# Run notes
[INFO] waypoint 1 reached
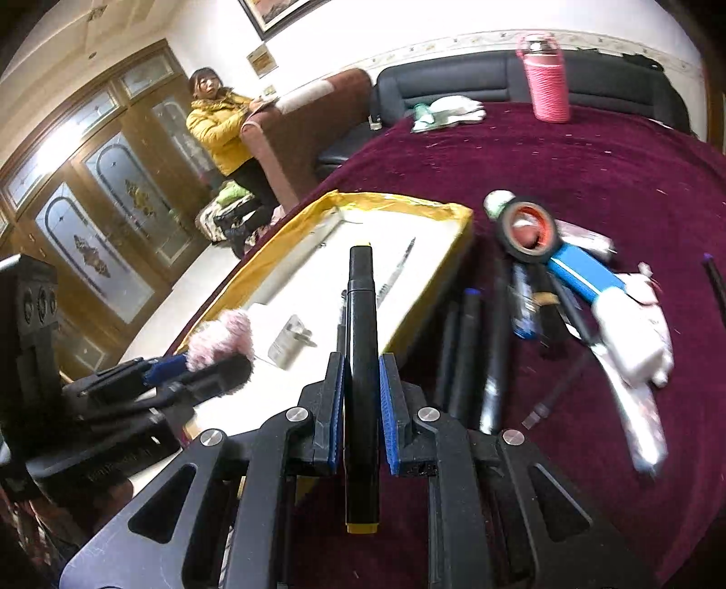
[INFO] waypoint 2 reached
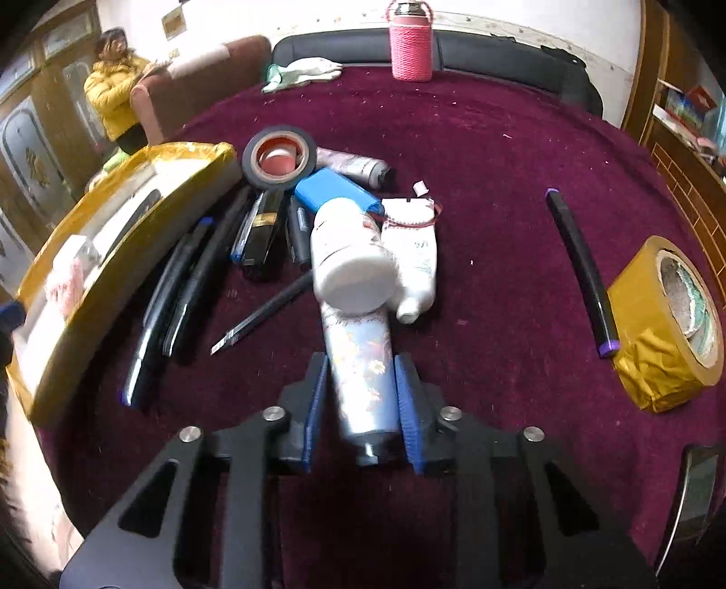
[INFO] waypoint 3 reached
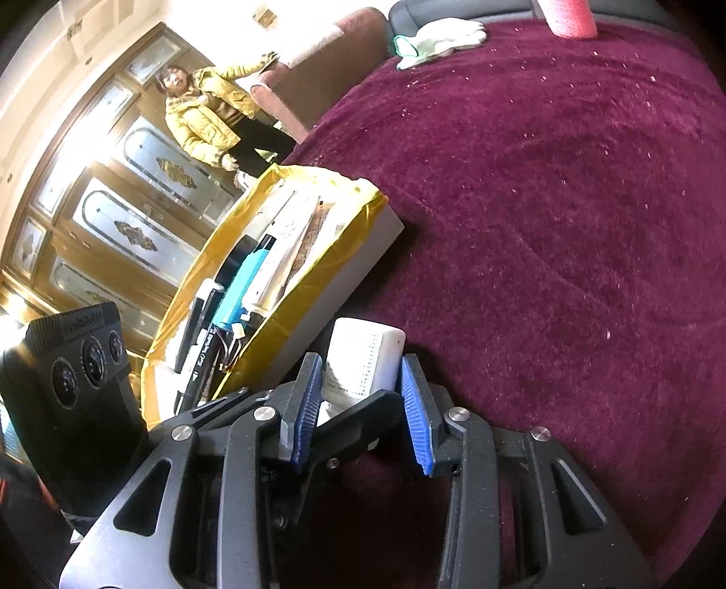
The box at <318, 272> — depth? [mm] Approximately 156 mm.
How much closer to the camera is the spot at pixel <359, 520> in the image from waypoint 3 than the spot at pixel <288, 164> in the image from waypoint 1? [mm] 1196 mm.
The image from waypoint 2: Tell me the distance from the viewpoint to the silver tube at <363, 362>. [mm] Approximately 112 mm.
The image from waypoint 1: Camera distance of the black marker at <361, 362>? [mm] Approximately 117 mm.
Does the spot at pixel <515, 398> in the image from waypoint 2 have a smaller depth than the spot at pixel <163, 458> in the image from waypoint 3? Nope.
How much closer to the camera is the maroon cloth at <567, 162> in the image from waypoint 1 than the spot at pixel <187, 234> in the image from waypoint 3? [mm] 2341 mm.
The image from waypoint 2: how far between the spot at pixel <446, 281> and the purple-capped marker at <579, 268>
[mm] Approximately 100 mm.
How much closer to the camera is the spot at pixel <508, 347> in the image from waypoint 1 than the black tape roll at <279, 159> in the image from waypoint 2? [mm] 37 mm.
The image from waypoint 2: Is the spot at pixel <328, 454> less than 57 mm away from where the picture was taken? Nope.
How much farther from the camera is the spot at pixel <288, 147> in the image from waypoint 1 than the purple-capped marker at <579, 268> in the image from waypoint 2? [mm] 1120 mm.
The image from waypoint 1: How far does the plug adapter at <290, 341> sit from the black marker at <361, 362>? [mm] Approximately 134 mm.
